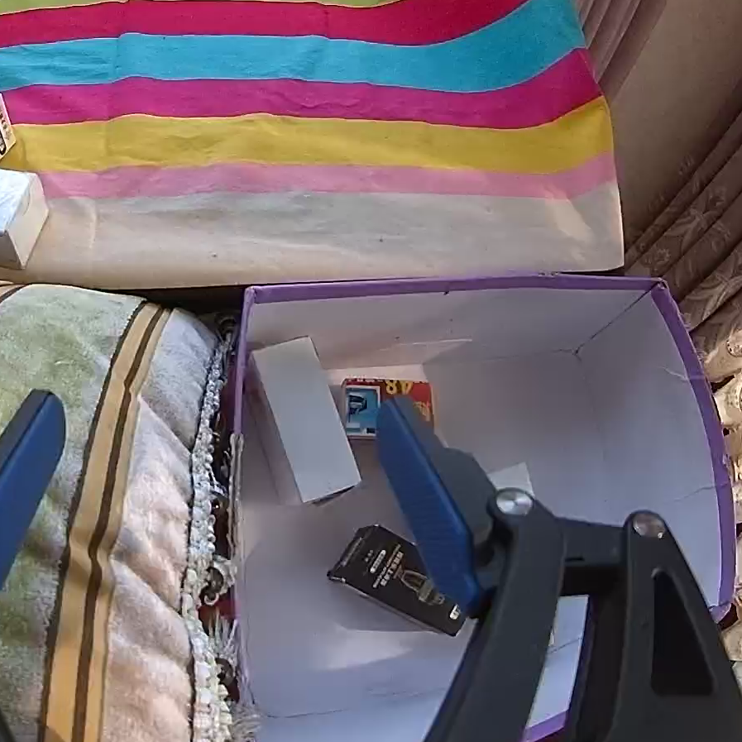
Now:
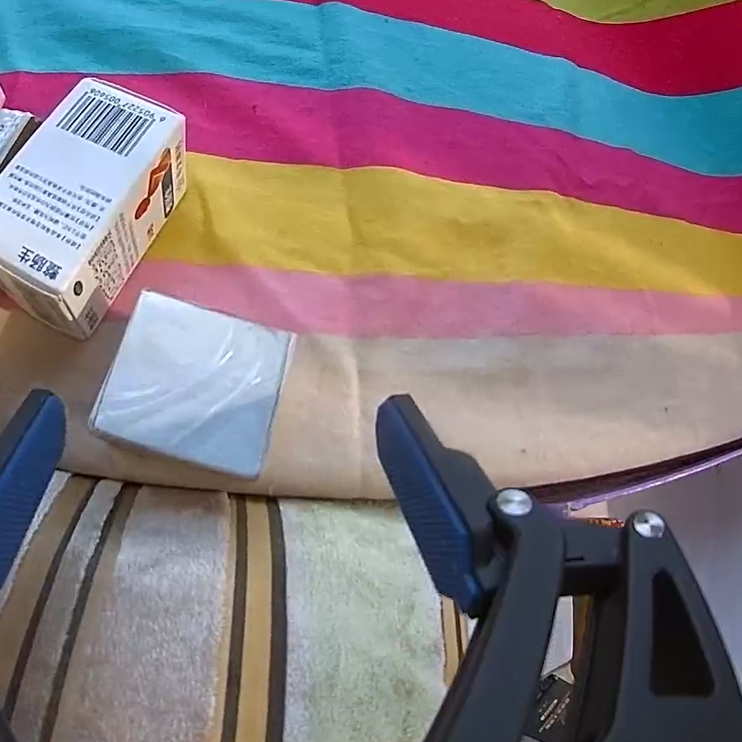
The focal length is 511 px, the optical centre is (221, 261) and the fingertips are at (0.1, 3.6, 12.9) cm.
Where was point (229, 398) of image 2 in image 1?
out of view
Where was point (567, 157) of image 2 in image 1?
[289, 93]
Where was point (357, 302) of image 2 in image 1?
[101, 181]
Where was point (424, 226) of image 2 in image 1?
[152, 141]
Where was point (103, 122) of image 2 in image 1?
out of view
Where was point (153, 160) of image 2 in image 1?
out of view
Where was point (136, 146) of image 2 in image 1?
out of view
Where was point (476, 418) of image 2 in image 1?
[176, 237]
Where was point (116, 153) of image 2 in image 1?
out of view
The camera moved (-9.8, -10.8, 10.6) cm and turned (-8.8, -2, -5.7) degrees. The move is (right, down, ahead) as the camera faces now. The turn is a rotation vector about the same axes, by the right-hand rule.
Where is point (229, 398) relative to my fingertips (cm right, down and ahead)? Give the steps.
Match in image 1: out of view, so can't triangulate
Estimated depth ≈ 12.2 cm
Right of the camera = (x - centre x) * depth / focal length = (229 - 221) * 12.2 / 511 = 0.2 cm
Down from the camera = (y - centre y) * depth / focal length = (398 - 261) * 12.2 / 511 = 3.3 cm
Offset = (right, down, depth) - fingertips = (0.2, 3.3, 12.2) - (0.1, 3.6, 12.9) = (0.1, -0.3, -0.7) cm
Between the fingers? yes
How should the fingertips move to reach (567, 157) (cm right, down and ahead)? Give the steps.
Match in image 1: (289, 93)
Lens distortion: too large to triangulate
Estimated depth ≈ 20.6 cm
Right of the camera ≈ 17.0 cm
Down from the camera ≈ -5.1 cm
Offset = (right, down, depth) - fingertips = (17.0, -5.1, 20.6) - (0.1, 3.6, 12.9) = (16.9, -8.7, 7.7) cm
Between the fingers? no
